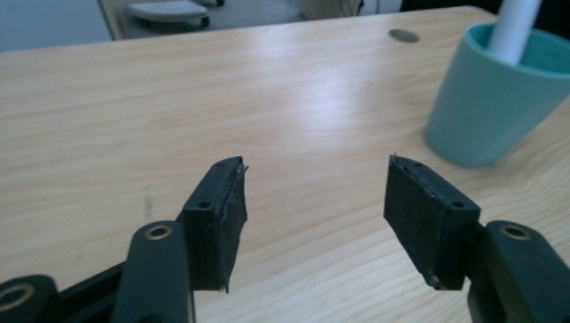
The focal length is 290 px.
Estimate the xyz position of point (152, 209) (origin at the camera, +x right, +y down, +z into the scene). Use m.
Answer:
(-0.098, 0.035, 0.214)

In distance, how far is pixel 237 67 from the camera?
0.356 meters

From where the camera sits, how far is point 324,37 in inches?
17.13

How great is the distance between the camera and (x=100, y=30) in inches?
43.79

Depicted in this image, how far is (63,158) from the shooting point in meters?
0.240

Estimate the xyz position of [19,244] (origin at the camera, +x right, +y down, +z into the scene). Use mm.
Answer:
(-173, 54, 189)

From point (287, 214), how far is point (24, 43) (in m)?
1.269

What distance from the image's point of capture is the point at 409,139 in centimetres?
29.0

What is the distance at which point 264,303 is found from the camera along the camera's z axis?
17.6 centimetres

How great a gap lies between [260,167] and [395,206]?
165 millimetres

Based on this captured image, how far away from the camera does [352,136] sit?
286 mm

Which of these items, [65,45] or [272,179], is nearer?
[272,179]

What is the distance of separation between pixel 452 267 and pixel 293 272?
5.13 inches

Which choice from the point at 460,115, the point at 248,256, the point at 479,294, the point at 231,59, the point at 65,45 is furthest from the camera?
the point at 65,45

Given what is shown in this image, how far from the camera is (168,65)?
0.349m

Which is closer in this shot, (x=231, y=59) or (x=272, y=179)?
(x=272, y=179)

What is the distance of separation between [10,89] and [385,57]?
0.440 metres

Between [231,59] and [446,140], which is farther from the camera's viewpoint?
[231,59]

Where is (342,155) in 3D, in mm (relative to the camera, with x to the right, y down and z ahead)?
(52, -6, 267)

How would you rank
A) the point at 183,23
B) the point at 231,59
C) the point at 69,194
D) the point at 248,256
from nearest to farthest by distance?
1. the point at 248,256
2. the point at 69,194
3. the point at 231,59
4. the point at 183,23

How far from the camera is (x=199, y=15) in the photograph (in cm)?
163.3

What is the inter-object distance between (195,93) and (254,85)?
6.6 cm

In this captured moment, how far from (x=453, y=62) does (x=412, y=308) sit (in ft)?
0.636
